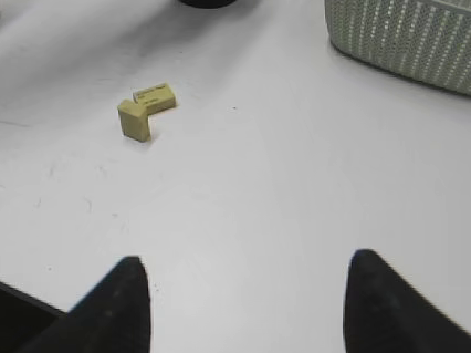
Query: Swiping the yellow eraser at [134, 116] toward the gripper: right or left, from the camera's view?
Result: right
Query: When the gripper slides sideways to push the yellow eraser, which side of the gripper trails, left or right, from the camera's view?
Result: right
